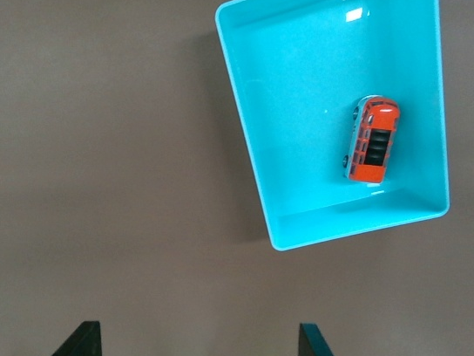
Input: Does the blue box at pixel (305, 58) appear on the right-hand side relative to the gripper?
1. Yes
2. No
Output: 1
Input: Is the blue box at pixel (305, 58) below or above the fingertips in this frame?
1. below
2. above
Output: 2
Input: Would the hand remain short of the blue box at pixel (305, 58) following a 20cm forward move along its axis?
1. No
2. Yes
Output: 2
